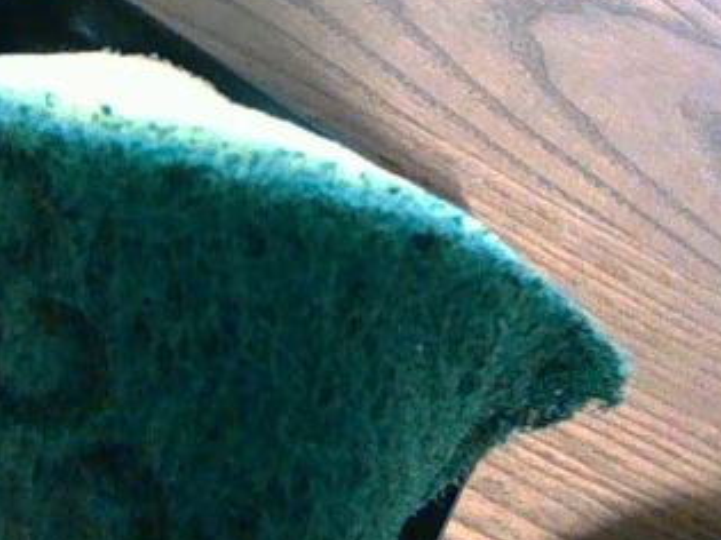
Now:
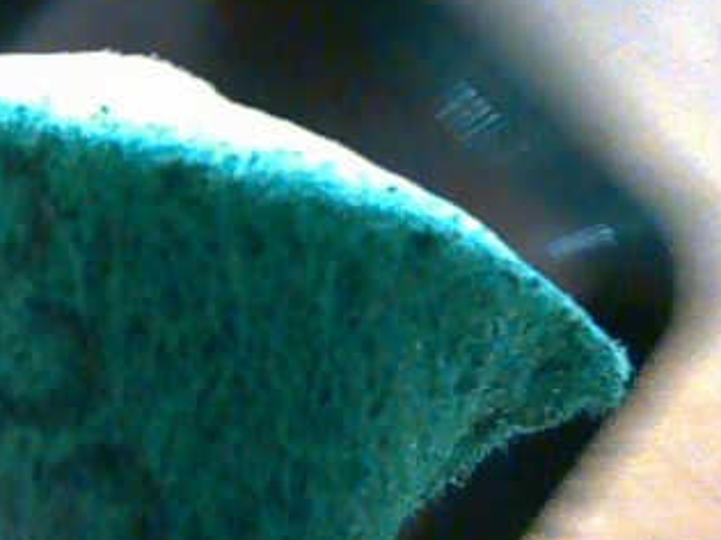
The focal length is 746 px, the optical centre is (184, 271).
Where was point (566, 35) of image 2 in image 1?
[384, 107]
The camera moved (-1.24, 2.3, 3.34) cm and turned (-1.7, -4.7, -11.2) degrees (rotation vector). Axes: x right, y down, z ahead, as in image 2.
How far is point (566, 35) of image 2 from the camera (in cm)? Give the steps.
Same point in image 1: (384, 107)
Lens distortion: small
Without the rotation = (384, 107) rotated by (1.7, 4.7, 11.2) degrees = (484, 129)
Disparity in y = 129 - 35 = 94 px
Pixels from centre = 129 - 271 = -142 px
Depth = (focal length × move down - pixels from centre × move ahead) / disparity = (746 × 2.3 - (-142) × 3.34) / 94 = (1715.8 - (-474.28)) / 94 = 2190.08 / 94 = 23.3 cm
